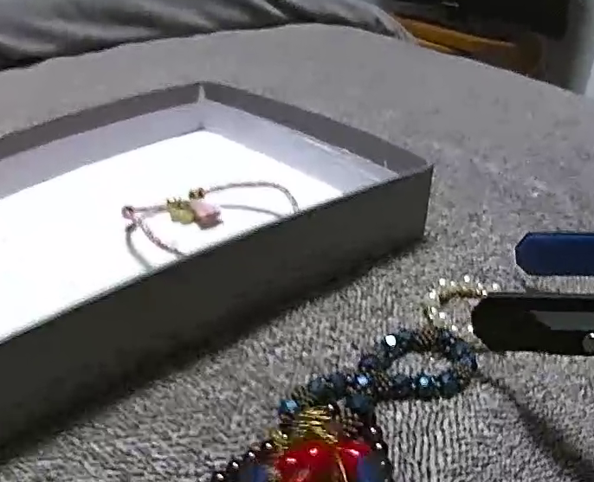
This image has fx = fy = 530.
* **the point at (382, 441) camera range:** 13.7 cm
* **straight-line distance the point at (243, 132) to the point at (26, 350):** 23.1 cm
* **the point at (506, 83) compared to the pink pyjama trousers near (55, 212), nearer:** can't see any pink pyjama trousers
